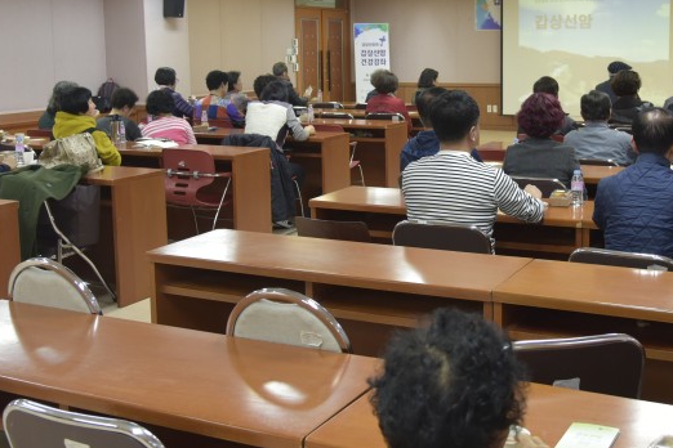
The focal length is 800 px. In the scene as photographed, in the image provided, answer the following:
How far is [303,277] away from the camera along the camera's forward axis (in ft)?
9.30

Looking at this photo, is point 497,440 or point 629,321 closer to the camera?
point 497,440

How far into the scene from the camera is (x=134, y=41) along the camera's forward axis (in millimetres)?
10768

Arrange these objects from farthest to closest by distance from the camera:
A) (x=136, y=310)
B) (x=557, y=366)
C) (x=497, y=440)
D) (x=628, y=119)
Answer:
1. (x=628, y=119)
2. (x=136, y=310)
3. (x=557, y=366)
4. (x=497, y=440)

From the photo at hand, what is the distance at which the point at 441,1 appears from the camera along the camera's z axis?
1449cm

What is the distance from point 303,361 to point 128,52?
949cm

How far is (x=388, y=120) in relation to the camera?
8.59 m

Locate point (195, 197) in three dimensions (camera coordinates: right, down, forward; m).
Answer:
(-1.05, -0.21, 6.16)

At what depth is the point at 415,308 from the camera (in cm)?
295

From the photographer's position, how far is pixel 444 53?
1473 cm

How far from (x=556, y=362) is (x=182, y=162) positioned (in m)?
4.57

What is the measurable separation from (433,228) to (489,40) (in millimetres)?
11741

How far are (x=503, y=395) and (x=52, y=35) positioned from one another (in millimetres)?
10237

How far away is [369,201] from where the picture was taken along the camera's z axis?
14.0 feet

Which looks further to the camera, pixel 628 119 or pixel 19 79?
pixel 19 79

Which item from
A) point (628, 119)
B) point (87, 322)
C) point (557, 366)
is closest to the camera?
point (557, 366)

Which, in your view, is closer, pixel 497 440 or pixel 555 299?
pixel 497 440

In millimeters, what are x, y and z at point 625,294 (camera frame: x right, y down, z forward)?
(866, 210, 2357)

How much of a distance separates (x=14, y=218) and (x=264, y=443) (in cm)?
327

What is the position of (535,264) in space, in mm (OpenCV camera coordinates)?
(688, 139, 2736)

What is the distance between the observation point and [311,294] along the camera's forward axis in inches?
117

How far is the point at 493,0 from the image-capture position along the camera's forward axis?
14.1 m

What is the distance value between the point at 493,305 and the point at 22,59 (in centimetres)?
904
